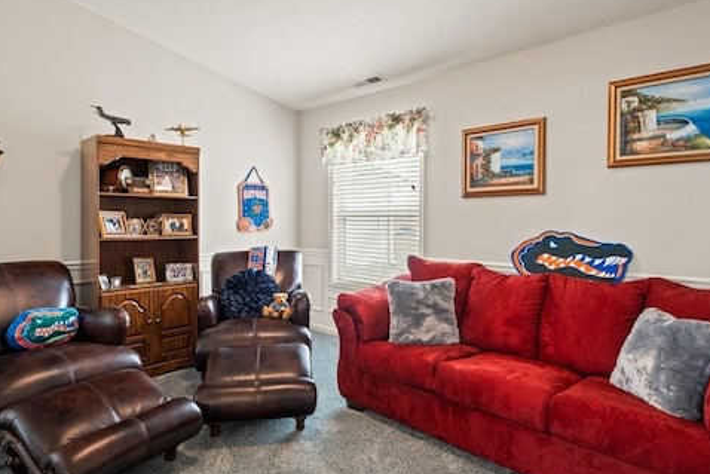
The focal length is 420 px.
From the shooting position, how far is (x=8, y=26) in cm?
300

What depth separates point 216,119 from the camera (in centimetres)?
419

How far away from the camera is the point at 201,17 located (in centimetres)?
320

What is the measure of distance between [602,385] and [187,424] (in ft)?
6.59

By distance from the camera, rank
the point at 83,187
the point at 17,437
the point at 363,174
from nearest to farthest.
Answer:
the point at 17,437 → the point at 83,187 → the point at 363,174

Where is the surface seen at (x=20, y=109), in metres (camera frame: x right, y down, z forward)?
(-2.46, -0.94, 3.08)

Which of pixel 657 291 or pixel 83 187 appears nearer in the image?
pixel 657 291

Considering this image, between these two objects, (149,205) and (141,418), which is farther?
(149,205)

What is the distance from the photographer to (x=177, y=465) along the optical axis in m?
2.10

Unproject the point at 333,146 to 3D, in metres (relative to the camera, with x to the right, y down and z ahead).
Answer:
(-0.23, -0.97, 4.51)

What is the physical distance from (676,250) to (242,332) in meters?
2.85

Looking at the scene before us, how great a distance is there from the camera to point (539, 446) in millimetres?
1964

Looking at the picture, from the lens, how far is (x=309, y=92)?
436 cm

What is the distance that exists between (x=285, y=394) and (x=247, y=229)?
2.48 m

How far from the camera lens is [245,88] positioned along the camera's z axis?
444 cm

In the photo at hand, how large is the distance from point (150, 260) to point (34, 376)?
62.7 inches

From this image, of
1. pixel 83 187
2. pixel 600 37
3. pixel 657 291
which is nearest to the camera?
pixel 657 291

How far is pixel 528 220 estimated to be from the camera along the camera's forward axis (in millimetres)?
3174

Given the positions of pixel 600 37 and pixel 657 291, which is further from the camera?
pixel 600 37

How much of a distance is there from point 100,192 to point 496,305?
301 centimetres

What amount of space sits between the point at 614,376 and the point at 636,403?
0.79 ft

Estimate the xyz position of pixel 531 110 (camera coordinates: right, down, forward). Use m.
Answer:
(1.31, -0.94, 3.15)

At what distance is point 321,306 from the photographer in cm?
474
